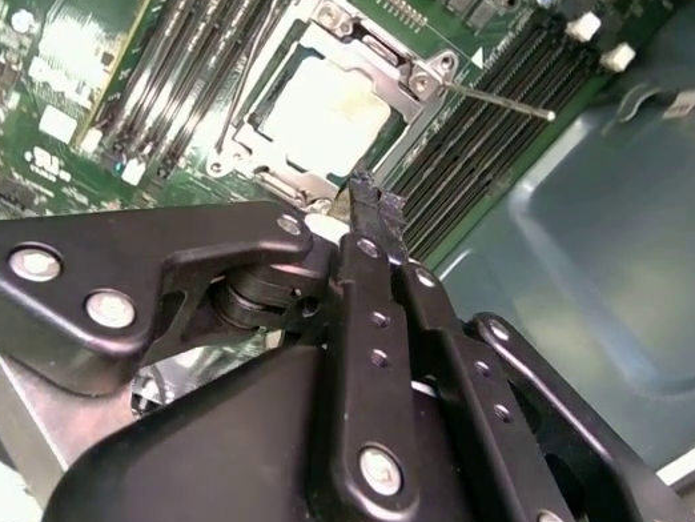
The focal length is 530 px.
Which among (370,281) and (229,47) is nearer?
(370,281)

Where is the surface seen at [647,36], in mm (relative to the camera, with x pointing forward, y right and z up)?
(219, 123, 92)

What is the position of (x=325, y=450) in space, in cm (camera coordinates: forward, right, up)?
(6.5, -0.3, -2.3)

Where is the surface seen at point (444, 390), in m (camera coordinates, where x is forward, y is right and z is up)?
(0.093, 0.017, -0.022)

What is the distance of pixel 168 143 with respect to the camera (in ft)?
0.738

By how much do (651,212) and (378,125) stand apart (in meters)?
0.107

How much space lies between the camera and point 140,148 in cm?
22.1

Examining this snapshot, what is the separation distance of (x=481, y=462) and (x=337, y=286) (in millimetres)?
41

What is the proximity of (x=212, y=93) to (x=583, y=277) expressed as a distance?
161mm

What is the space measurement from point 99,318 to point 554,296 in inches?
6.77

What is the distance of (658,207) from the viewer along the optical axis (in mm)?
181

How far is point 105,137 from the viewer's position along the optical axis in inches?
8.44

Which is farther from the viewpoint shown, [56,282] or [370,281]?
[370,281]

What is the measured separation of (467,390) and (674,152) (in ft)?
0.484

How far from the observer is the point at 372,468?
63 mm

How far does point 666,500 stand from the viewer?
3.57 inches

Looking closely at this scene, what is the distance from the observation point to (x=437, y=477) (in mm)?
76

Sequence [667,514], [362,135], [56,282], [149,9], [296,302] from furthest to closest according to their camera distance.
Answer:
[362,135], [149,9], [296,302], [667,514], [56,282]

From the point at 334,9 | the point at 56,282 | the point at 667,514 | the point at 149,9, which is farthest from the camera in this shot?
the point at 334,9

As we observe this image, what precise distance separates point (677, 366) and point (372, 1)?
0.532ft

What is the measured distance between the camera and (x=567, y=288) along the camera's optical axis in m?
0.197

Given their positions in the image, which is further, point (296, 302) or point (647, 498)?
point (296, 302)

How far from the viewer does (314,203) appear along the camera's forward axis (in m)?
0.243
